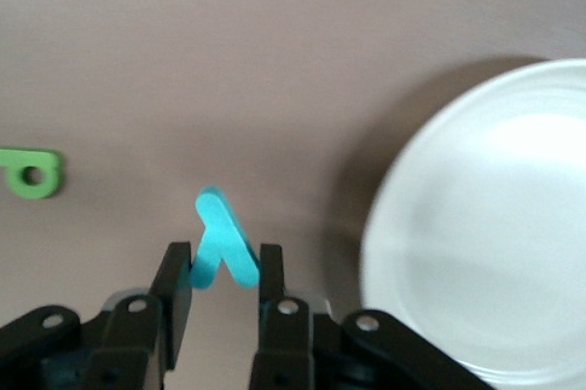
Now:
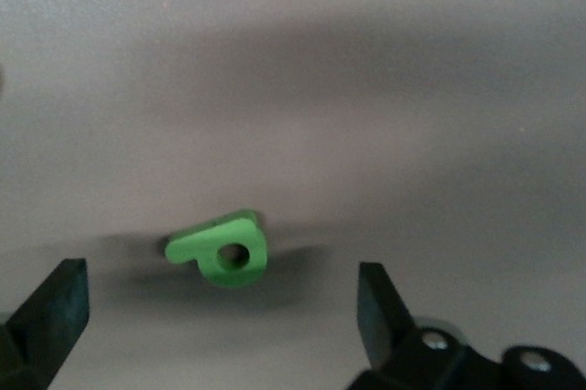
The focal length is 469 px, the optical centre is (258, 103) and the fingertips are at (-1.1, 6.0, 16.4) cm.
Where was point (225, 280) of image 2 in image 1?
[20, 189]
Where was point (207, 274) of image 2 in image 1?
[9, 180]
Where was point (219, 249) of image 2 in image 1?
[24, 167]
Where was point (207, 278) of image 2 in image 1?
[8, 182]
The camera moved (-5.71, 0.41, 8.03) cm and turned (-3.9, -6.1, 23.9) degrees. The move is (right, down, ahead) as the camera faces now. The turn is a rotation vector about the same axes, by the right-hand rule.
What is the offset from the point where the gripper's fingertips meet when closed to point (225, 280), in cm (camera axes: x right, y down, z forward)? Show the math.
In image 1: (20, 189)
Lens distortion: small
Without the rotation = (20, 189) rotated by (3.9, 6.1, -23.9) degrees = (126, 228)
Disparity in x = 126 - 225 = -99 px
Pixels from centre = 126 - 258 = -132 px
Depth = (focal length × move right - pixels from centre × move ahead) / disparity = (469 × (-5.71) - (-132) × 8.03) / (-99) = (-2677.99 - (-1059.96)) / (-99) = -1618.03 / (-99) = 16.3 cm
Right of the camera = (x - centre x) × depth / focal length = (225 - 258) × 16.3 / 469 = -1.1 cm
Down from the camera = (y - centre y) × depth / focal length = (280 - 103) × 16.3 / 469 = 6.2 cm
Offset = (right, down, depth) - fingertips = (-1.1, 6.2, 16.3) - (-1.1, 6.0, 16.4) = (0.0, 0.2, -0.1) cm
Would the fingertips close on that exact spot? yes
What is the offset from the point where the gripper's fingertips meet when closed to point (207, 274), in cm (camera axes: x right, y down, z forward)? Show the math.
In image 1: (9, 180)
Lens distortion: small
Without the rotation = (9, 180) rotated by (3.9, 6.1, -23.9) degrees = (114, 224)
Disparity in x = 114 - 207 = -93 px
Pixels from centre = 114 - 258 = -144 px
Depth = (focal length × move right - pixels from centre × move ahead) / disparity = (469 × (-5.71) - (-144) × 8.03) / (-93) = (-2677.99 - (-1156.32)) / (-93) = -1521.67 / (-93) = 16.4 cm
Right of the camera = (x - centre x) × depth / focal length = (207 - 258) × 16.4 / 469 = -1.8 cm
Down from the camera = (y - centre y) × depth / focal length = (274 - 103) × 16.4 / 469 = 6.0 cm
Offset = (right, down, depth) - fingertips = (-1.8, 6.0, 16.4) - (-1.1, 6.0, 16.4) = (-0.7, 0.0, 0.0) cm
Would the fingertips close on that exact spot? yes
